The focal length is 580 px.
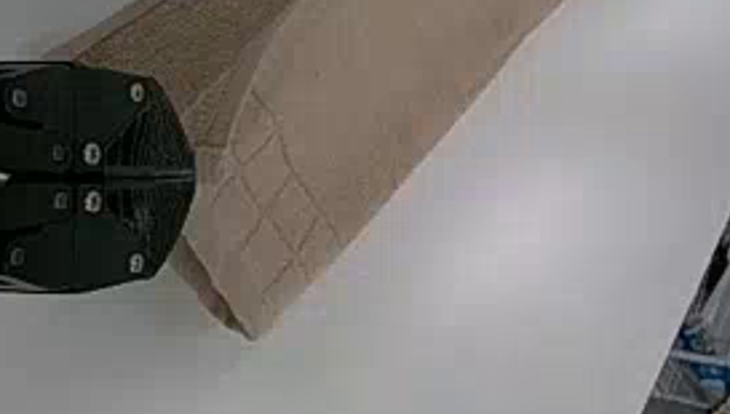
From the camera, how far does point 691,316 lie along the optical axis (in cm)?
173.3

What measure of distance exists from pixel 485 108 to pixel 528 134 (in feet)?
0.163

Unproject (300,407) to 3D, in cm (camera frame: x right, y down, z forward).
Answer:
(-3.6, 11.3, 33.6)

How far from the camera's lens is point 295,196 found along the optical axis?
0.328 m

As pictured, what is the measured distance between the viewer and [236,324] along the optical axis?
0.307 meters

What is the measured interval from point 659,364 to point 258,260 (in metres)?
0.417

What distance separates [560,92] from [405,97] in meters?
0.171

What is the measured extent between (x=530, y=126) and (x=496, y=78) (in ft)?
0.164

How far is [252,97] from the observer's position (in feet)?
1.033

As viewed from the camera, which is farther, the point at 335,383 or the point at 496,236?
the point at 496,236

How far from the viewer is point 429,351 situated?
0.388m

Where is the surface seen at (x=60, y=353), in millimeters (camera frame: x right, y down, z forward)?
(-138, 66, 271)

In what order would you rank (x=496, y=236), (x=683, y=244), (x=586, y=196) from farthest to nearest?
(x=683, y=244), (x=586, y=196), (x=496, y=236)

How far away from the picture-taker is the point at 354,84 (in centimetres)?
35.3

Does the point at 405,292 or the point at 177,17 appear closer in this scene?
the point at 177,17

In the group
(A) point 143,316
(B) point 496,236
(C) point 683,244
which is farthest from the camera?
(C) point 683,244

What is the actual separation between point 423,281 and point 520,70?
0.187m

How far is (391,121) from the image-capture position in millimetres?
369

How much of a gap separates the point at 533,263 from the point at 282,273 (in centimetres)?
21.6

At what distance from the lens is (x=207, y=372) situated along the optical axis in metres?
0.306

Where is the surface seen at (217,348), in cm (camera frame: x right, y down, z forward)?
(-7.6, 7.3, 31.0)

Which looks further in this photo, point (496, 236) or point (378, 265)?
point (496, 236)

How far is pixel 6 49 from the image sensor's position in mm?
261
